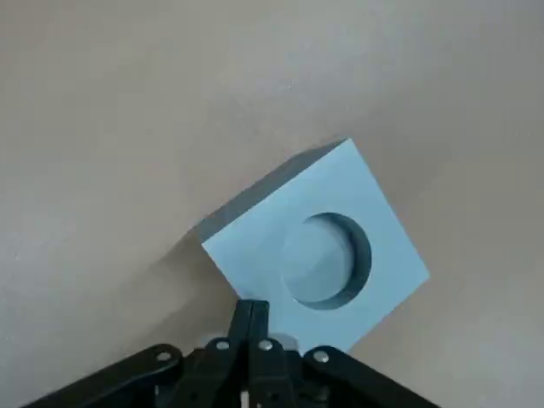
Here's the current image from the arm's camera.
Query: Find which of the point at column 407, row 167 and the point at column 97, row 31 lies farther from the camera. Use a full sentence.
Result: Of the point at column 407, row 167 and the point at column 97, row 31, the more distant from the viewpoint is the point at column 407, row 167.
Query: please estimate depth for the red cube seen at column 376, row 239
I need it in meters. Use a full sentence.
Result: I can't tell, because I don't see any red cube.
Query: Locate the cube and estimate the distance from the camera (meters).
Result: column 319, row 248, 0.181 m
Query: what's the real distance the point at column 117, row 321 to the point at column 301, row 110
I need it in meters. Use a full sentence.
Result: The direct distance between the point at column 117, row 321 and the point at column 301, row 110 works out to 0.192 m.
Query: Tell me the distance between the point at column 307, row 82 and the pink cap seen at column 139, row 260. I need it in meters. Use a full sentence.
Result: No pink cap in view, so I can't say.
